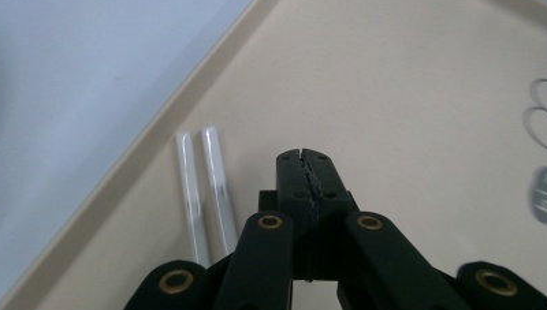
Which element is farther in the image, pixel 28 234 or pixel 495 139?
pixel 495 139

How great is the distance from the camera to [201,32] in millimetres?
170

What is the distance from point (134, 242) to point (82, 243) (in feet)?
0.07

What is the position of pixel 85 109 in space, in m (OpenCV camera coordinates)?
(-0.095, -0.023, 0.149)

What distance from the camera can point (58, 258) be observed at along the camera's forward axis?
0.391 feet

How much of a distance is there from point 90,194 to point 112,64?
7.4 cm

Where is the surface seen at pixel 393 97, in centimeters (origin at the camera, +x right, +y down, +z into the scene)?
(6.6, -3.2, 16.3)

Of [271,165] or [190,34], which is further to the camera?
[190,34]

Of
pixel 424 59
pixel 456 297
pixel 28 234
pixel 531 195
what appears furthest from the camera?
pixel 424 59

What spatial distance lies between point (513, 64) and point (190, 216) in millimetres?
206

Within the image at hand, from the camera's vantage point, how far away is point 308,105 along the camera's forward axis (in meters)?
0.16

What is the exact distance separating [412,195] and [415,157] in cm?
2.1

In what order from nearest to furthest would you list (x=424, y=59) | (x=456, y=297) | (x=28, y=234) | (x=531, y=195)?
(x=456, y=297)
(x=28, y=234)
(x=531, y=195)
(x=424, y=59)

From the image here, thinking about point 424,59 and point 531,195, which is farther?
point 424,59

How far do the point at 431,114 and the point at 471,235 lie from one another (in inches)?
2.58

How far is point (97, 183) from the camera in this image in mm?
137

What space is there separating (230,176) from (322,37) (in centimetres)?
9.7

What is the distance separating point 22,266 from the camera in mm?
124

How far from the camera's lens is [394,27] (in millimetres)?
179

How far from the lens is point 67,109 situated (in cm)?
14.9

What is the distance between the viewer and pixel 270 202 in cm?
8.6

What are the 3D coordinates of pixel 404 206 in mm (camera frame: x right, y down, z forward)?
(64, 25, 144)

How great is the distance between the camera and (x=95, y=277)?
123 mm
